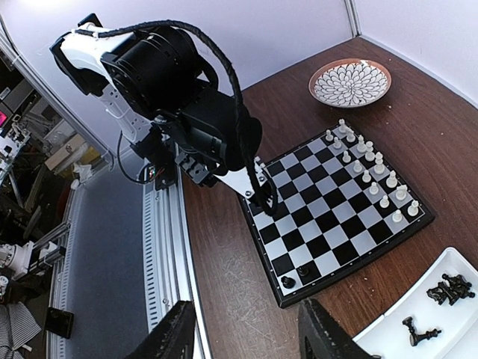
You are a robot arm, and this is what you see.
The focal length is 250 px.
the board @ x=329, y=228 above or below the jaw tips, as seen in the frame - above
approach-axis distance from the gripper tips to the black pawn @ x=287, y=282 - 200 mm
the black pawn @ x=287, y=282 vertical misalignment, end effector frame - down 199 mm
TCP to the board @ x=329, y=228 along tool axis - 259 mm
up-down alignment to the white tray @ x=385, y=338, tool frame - down 219 mm
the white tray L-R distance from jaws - right 194 mm
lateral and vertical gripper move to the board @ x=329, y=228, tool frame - right 136 mm, down 142 mm
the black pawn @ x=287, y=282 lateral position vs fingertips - right 65 mm
